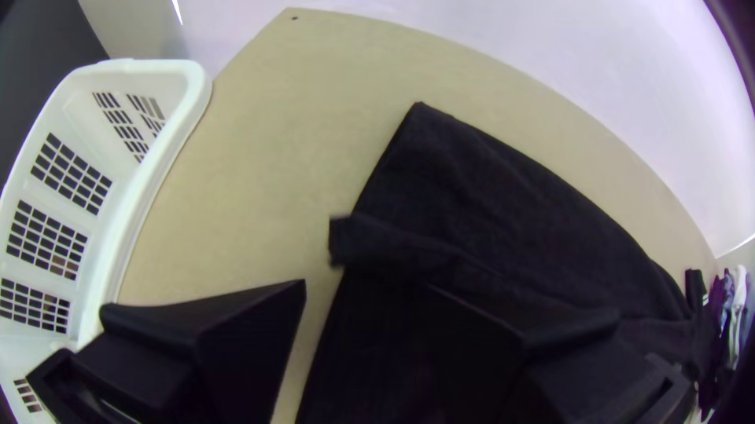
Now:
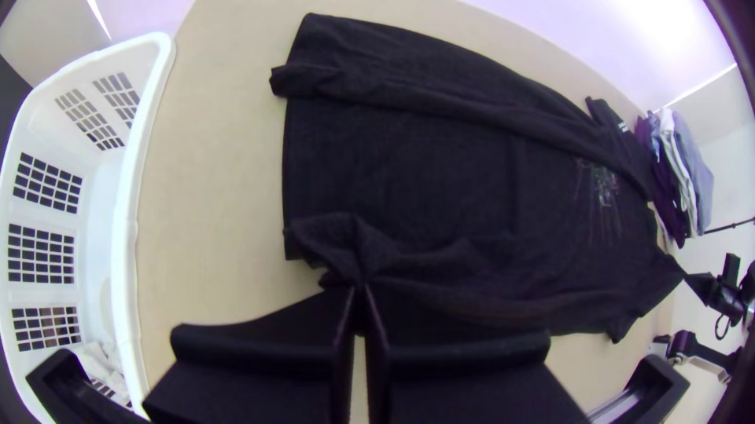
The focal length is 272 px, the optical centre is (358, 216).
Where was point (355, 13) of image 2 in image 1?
[483, 118]
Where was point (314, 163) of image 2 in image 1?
[355, 395]
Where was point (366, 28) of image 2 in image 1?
[502, 159]
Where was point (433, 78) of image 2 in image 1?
[569, 273]
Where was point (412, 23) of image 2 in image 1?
[553, 155]
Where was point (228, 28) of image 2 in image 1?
[290, 87]
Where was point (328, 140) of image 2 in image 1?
[389, 364]
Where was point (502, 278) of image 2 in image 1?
out of view
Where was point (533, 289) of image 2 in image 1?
out of view
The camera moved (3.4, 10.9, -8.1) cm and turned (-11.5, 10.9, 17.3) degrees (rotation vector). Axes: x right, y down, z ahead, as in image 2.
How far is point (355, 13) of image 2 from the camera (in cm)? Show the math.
In image 1: (483, 118)
Lens distortion: too large to triangulate
Depth ≈ 25.8 cm
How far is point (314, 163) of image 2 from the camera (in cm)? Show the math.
In image 1: (355, 395)
Lens distortion: too large to triangulate
Depth ≈ 21.4 cm
